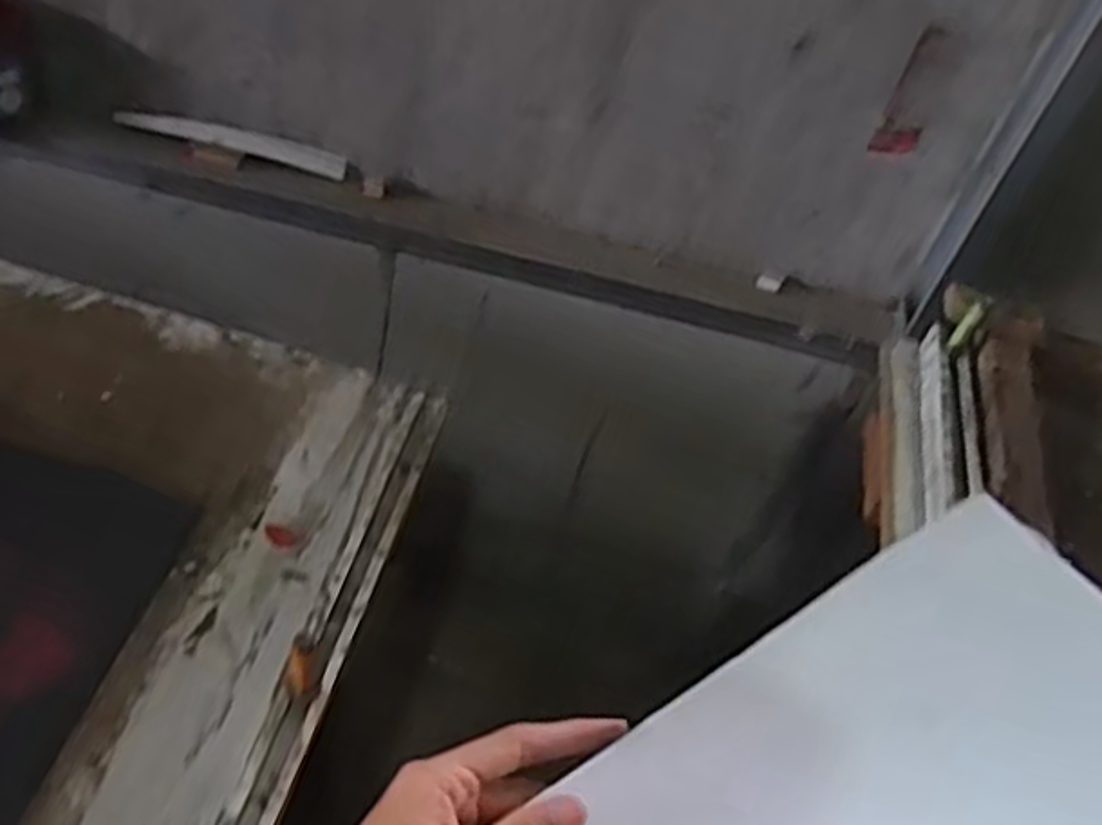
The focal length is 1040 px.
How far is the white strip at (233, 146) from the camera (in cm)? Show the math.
Edges: (117, 111), (356, 172)
Real span ≈ 29.1 cm
Span in the image = √((356 - 117)² + (172 - 111)²) = 247 px
Depth = focal length × real span / span in the image = 1040 × 29.1 / 247 = 122.5 cm
